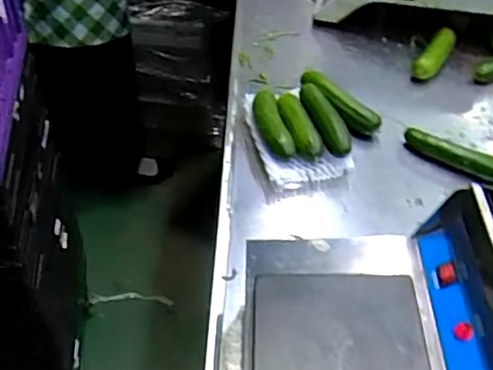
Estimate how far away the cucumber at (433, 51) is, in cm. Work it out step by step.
Edge pixels: (453, 31), (416, 79)
Real size ~ 9.3 cm
Apparent size = sqrt((453 - 416)**2 + (79 - 31)**2) = 61 px
Focal length ~ 590 px
Distance from the camera = focal length * real size / apparent size = 590 * 9.3 / 61 = 90.0 cm
